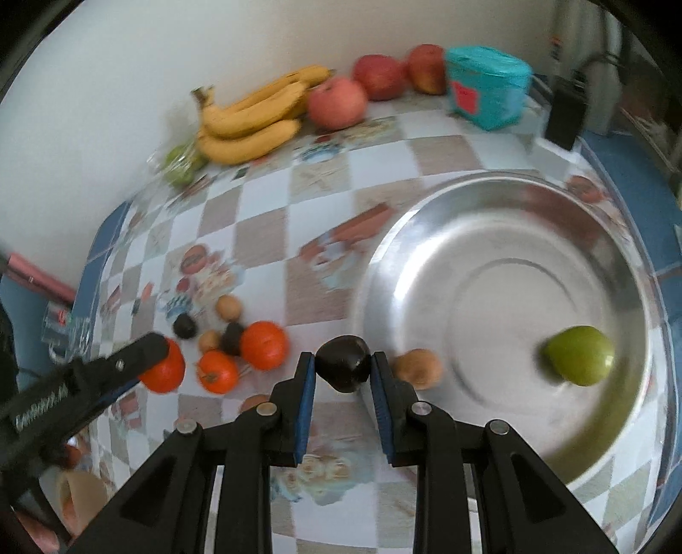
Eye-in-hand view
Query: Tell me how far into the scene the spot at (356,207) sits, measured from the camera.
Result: 22.6 centimetres.
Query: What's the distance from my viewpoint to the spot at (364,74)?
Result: The camera is 24.8 centimetres from the spot at (364,74).
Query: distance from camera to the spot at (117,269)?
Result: It's roughly 34.8 centimetres from the lens.
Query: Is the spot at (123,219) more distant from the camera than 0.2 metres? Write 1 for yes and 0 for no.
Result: 1
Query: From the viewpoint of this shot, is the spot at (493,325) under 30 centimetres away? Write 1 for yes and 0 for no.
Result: 1
